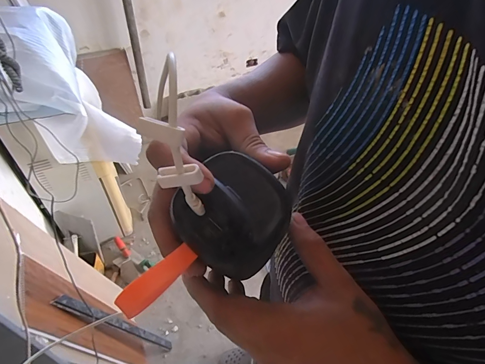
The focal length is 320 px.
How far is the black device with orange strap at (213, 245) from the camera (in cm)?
20.0
